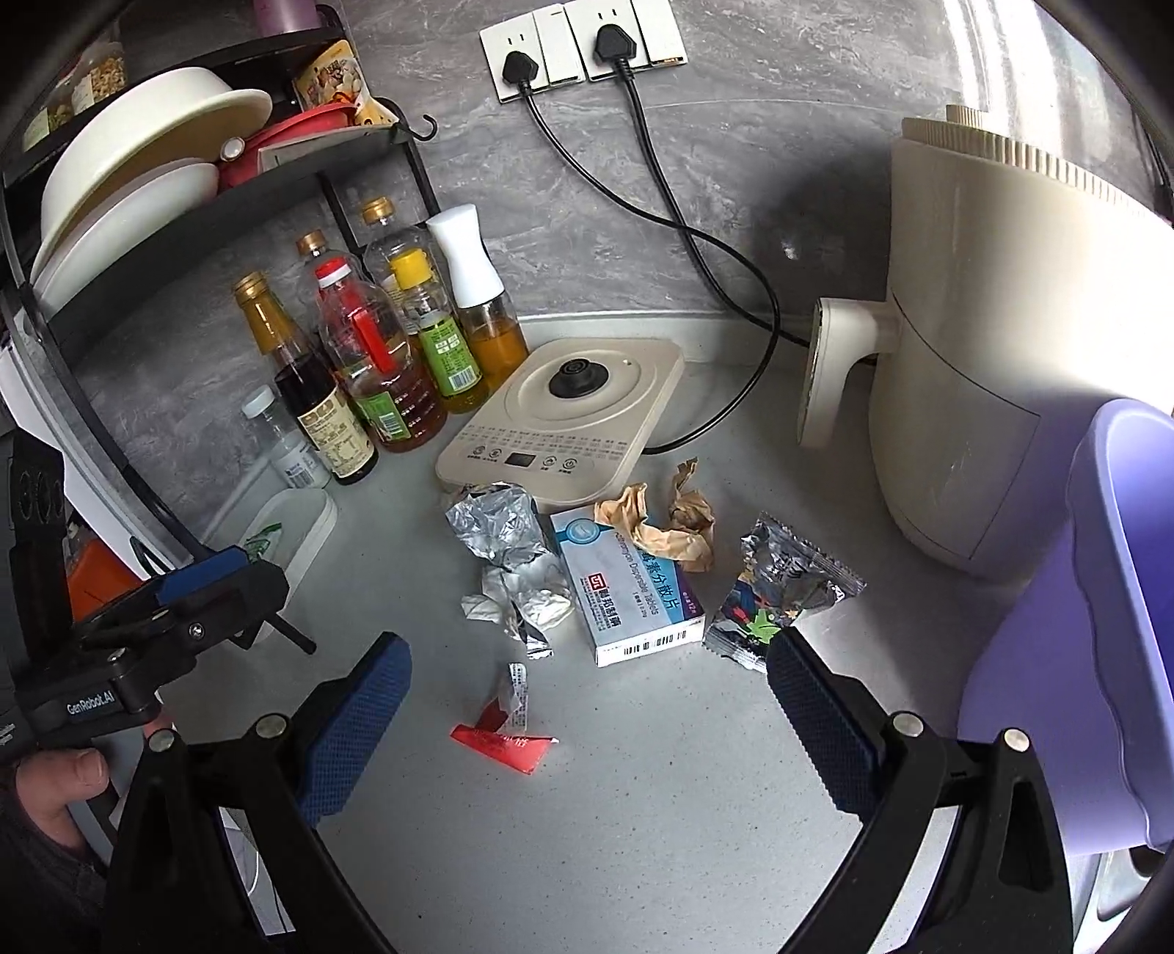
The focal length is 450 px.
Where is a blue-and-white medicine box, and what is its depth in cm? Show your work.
Location: (632, 593)
Endpoints: (576, 595), (675, 562)
Span in pixels = sqrt((675 - 576)^2 + (595 - 562)^2) = 104 px
Actual span ≈ 6.2 cm
Depth = focal length * actual span / span in pixels = 450 * 6.2 / 104 = 26.8 cm
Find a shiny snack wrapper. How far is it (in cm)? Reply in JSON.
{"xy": [780, 585], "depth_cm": 21.6}
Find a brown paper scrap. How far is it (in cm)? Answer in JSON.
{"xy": [693, 519], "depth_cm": 28.0}
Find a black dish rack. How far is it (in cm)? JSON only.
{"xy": [263, 196], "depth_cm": 22.9}
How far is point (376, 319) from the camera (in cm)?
36.6
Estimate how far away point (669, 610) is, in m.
0.24
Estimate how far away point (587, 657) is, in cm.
25.8
